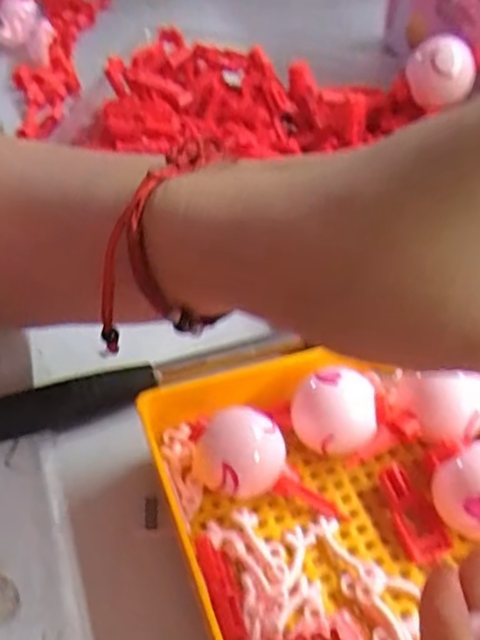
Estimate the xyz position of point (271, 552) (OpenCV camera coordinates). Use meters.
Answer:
(0.011, 0.088, 0.237)

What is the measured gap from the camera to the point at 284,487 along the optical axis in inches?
9.67

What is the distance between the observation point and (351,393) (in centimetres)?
25.9

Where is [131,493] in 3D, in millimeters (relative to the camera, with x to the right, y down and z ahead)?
(-47, 76, 270)

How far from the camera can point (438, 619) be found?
6.28 inches

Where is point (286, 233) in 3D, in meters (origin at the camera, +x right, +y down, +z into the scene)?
(0.010, -0.018, 0.159)

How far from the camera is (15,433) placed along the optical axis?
0.935 feet

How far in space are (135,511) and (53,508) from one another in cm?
3.6

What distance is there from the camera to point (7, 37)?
548 mm

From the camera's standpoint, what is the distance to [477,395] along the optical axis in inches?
10.36

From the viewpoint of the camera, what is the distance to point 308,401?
26.2 centimetres

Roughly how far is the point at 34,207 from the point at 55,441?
0.347ft

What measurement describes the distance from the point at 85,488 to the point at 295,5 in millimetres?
490

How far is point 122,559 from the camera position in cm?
25.0

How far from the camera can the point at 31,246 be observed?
246mm

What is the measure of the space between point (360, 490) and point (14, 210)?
0.566 ft
